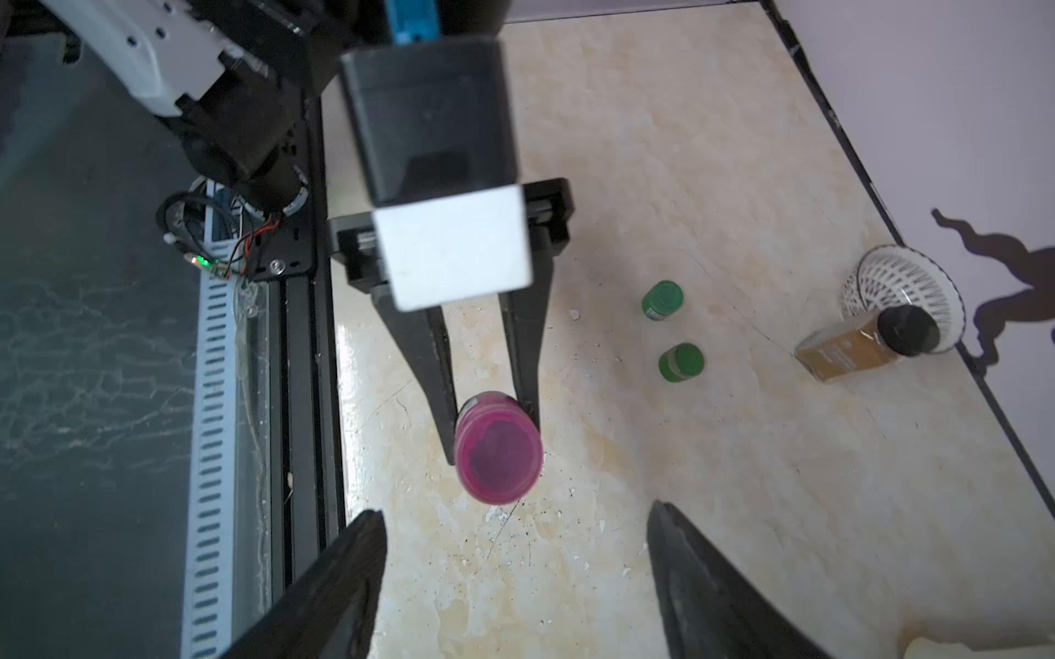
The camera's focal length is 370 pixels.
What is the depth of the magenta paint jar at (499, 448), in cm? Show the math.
Real size ~ 3.3 cm
Opposite edges: (454, 448), (542, 448)
Size in the image = 542 - 454 = 88 px
Distance from the camera = focal length * real size / size in the image = 370 * 3.3 / 88 = 13.9 cm
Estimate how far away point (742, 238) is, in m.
0.468
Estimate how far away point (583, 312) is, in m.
0.420
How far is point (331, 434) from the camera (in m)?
0.362
